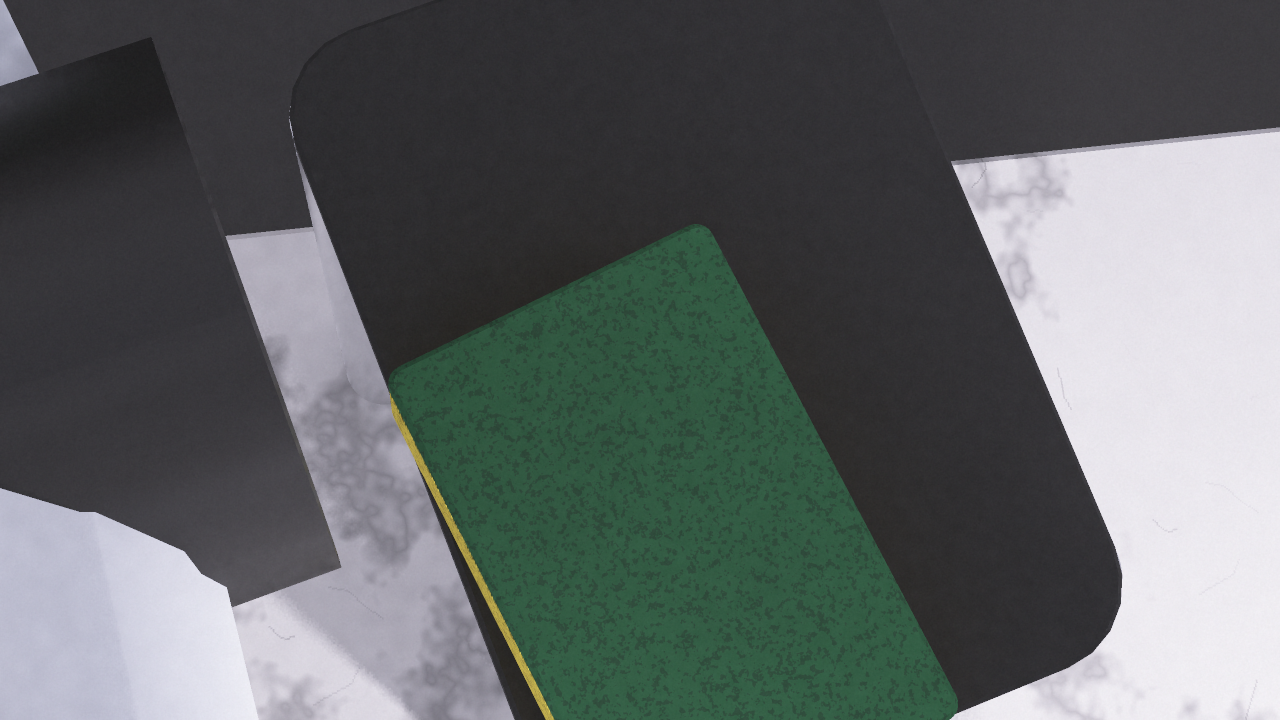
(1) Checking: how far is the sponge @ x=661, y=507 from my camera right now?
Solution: That's 41.2 centimeters.
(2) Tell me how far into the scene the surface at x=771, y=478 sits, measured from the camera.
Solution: The camera is 41.5 centimeters from the surface at x=771, y=478.
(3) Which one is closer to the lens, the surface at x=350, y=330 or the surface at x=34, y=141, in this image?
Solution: Looks like the surface at x=34, y=141.
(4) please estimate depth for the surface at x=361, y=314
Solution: The camera is 44.8 centimeters from the surface at x=361, y=314.
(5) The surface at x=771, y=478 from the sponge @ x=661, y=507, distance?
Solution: Straight line: 2.1 centimeters.
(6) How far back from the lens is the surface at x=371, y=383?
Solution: 68.8 centimeters or so.
